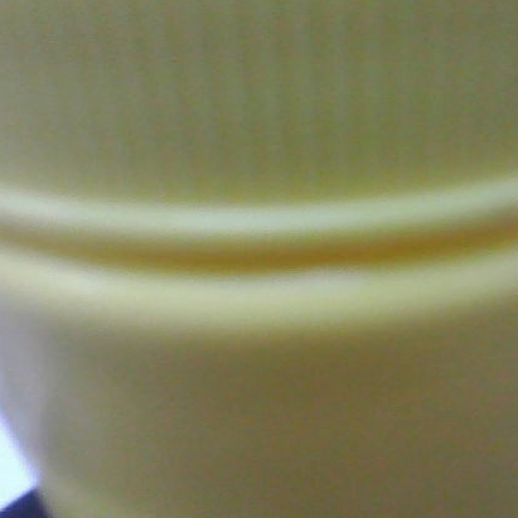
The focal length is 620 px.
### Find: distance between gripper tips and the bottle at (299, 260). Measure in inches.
Around 1.4 in to the bottle at (299, 260).

